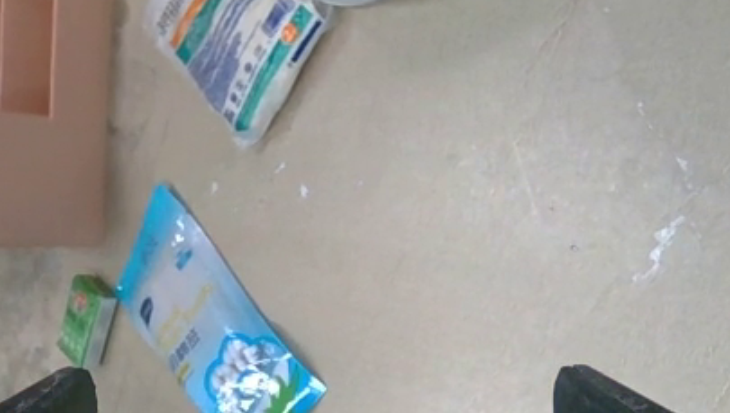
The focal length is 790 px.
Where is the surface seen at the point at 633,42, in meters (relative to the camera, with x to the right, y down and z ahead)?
(0.104, -0.063, 0.317)

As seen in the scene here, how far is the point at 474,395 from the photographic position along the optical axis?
0.352 meters

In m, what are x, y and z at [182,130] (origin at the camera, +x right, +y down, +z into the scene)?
(-0.112, -0.045, 0.483)

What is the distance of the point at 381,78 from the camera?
0.392 m

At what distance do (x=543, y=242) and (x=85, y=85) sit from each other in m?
0.333

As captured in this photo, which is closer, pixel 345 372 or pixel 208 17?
pixel 345 372

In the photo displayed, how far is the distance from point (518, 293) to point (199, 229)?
0.690 feet

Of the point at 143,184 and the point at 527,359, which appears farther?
the point at 143,184

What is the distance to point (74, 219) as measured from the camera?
52.0 centimetres

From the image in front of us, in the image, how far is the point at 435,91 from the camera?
372 mm

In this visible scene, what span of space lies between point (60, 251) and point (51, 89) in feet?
0.424

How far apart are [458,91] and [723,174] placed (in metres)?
0.120

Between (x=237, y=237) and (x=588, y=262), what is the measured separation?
0.210 m

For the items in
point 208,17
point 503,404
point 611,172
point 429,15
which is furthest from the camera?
point 208,17

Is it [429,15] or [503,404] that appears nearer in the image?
[503,404]

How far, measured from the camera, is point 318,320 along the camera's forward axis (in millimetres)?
411

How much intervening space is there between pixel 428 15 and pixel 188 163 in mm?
183

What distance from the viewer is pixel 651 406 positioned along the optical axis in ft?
0.381

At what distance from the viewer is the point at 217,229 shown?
462 millimetres

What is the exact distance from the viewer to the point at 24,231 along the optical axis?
0.492 meters

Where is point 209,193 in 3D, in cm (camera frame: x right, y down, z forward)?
(-9.3, -0.7, 46.8)

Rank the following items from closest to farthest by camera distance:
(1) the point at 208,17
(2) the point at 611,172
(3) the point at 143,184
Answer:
(2) the point at 611,172, (1) the point at 208,17, (3) the point at 143,184

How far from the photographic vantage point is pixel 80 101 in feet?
1.701
